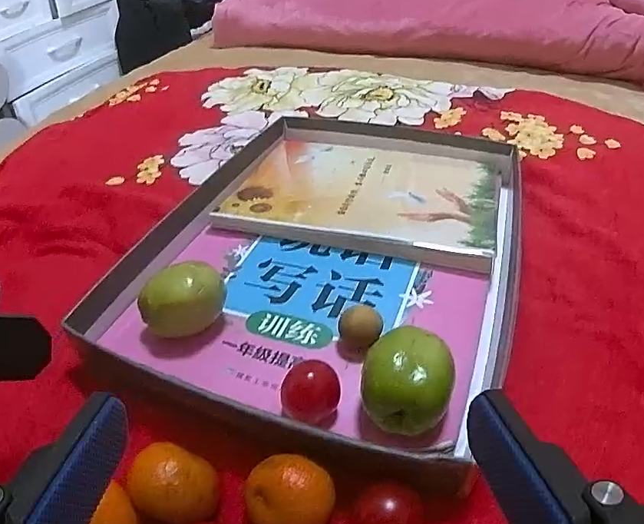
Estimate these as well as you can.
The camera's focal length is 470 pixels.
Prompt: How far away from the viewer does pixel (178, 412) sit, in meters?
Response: 0.225 meters.

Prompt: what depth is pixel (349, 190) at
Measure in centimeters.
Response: 36.8 centimeters.

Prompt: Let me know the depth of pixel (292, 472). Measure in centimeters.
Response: 17.5 centimeters.

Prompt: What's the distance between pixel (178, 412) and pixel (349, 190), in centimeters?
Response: 21.7 centimeters.

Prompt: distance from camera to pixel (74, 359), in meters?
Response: 0.254 meters.

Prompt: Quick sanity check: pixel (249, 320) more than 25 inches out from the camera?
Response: No.

